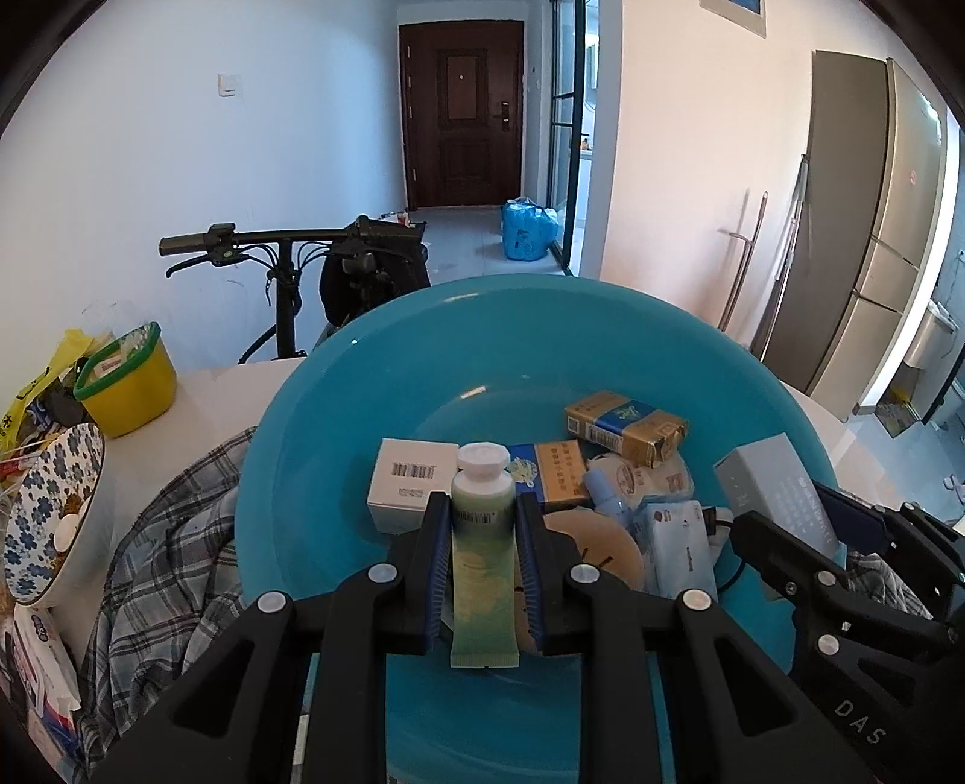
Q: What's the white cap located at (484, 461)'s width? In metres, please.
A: 0.016 metres.
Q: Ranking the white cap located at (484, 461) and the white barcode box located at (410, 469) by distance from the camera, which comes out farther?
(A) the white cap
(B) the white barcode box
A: B
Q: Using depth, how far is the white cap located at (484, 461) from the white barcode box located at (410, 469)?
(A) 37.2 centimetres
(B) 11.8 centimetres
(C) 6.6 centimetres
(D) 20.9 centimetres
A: B
